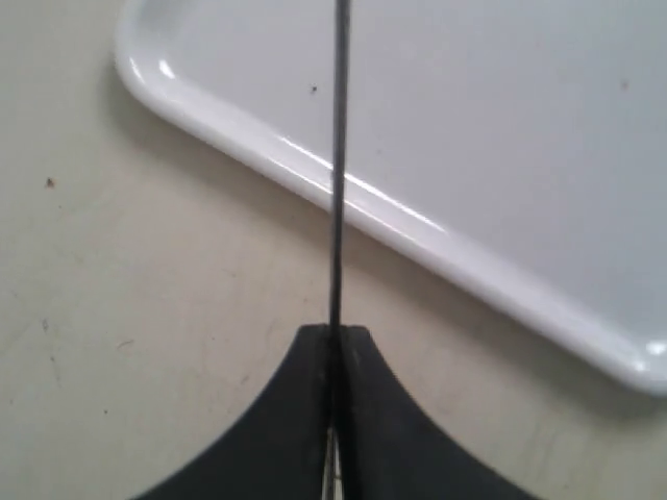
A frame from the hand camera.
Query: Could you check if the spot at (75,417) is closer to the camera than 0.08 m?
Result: no
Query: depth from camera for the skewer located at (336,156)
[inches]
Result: approximately 7.8 in
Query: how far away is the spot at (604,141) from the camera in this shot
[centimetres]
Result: approximately 20.6 cm
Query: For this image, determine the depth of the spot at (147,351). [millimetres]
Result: approximately 189 mm
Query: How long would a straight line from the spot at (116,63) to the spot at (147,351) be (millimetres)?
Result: approximately 107 mm
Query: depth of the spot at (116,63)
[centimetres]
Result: approximately 19.2 cm
